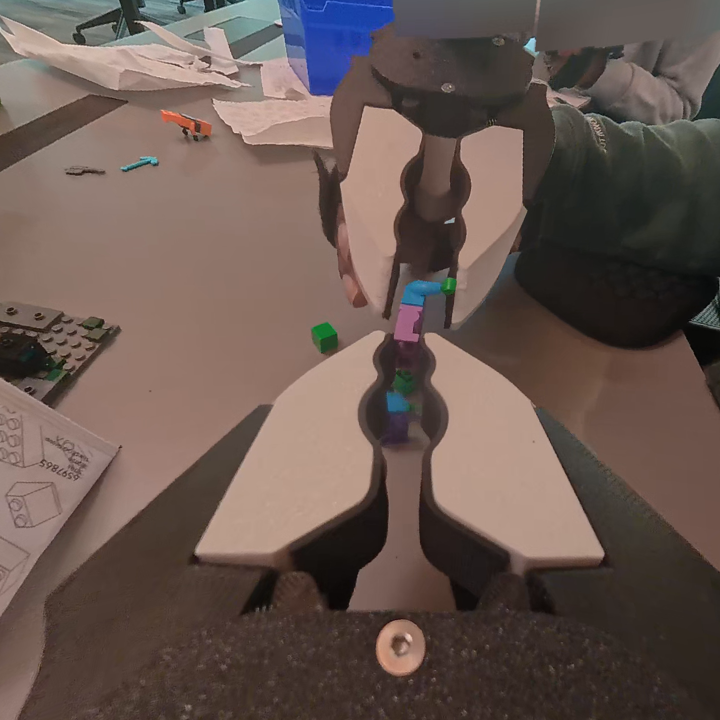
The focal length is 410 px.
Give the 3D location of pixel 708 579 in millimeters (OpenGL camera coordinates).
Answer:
(52, -33, -54)

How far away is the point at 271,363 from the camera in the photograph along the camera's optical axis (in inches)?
9.77

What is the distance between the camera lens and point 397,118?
6.70 inches

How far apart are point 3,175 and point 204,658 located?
0.472 m

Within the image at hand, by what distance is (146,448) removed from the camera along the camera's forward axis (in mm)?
210

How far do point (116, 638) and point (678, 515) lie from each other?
0.235 meters

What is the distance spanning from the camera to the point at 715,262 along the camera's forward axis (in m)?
0.272

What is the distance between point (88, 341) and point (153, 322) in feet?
0.111

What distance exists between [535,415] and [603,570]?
0.037 m

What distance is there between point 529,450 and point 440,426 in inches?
0.80

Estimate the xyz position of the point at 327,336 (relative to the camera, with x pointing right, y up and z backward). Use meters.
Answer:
(-0.017, 0.014, -0.248)

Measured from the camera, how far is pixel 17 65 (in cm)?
57.4

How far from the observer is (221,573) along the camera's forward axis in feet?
0.206

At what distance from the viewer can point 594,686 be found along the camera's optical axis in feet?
0.139

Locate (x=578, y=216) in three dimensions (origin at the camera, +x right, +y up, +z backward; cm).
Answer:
(16.4, 10.7, -28.7)

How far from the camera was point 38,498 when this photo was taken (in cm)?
17.4

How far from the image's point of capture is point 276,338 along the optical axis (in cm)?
26.3
